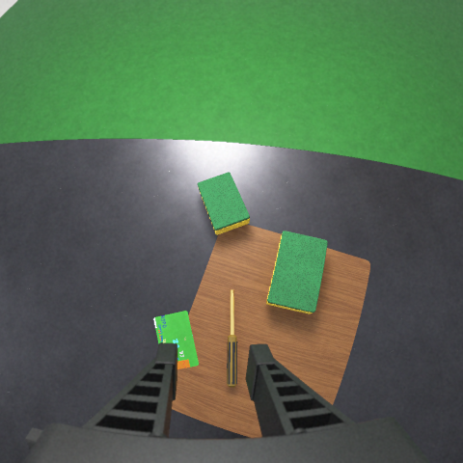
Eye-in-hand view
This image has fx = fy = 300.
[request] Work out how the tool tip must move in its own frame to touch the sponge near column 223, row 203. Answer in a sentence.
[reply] The move is 3.6 centimetres to the right, 5.7 centimetres up and 35.5 centimetres forward.
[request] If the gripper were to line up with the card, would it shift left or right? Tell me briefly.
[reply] Going by the photo, left.
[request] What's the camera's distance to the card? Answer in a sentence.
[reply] I'd say 42.7 centimetres.
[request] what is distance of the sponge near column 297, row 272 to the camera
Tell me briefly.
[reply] Estimated at 40.4 centimetres.
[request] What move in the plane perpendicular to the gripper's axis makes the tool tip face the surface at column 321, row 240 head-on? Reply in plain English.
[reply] 18.1 centimetres to the right and 0.6 centimetres up to line up with the surface at column 321, row 240.
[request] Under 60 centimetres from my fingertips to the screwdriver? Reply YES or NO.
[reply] YES.
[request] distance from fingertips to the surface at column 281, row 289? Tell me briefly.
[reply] 30.3 centimetres.
